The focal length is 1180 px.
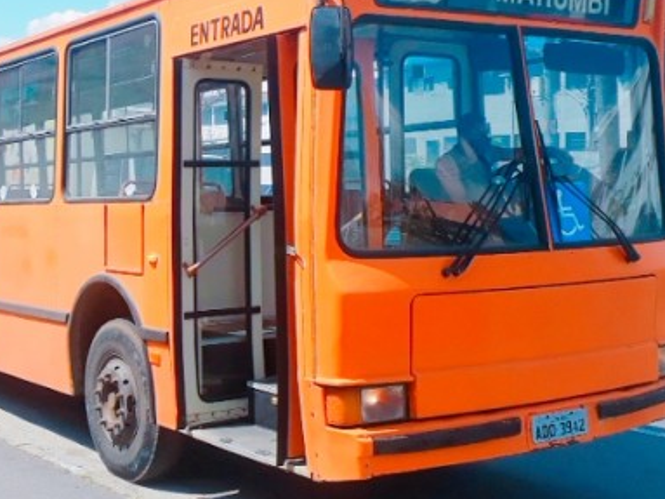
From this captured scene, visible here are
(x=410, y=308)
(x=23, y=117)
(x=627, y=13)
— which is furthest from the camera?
(x=23, y=117)

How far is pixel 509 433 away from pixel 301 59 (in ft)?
6.70

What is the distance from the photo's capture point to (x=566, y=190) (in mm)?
6099

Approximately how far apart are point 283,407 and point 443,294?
0.99 meters

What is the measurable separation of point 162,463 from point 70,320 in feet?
4.25

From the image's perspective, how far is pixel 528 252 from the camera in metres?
5.85

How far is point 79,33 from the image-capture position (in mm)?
7970

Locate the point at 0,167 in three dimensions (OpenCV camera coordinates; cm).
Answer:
(-265, -65, 927)

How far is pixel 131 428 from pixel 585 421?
2861mm

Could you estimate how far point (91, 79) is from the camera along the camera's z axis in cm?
784

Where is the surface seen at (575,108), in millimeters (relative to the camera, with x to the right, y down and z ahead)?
(1278, -741, 6216)

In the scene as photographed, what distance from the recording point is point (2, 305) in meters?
9.15

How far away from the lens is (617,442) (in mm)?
8553

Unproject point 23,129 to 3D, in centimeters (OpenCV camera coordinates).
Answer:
(-235, -91, 883)

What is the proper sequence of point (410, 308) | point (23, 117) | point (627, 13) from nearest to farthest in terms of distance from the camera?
point (410, 308) < point (627, 13) < point (23, 117)

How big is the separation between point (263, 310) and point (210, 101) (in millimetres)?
1279

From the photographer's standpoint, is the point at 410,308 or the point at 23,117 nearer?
the point at 410,308

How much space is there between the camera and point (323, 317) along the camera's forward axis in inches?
213

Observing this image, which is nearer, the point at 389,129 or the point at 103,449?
the point at 389,129

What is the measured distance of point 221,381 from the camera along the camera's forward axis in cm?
684

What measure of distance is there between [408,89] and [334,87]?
2.00 ft

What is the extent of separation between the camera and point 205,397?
22.2 feet

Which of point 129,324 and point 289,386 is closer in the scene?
point 289,386
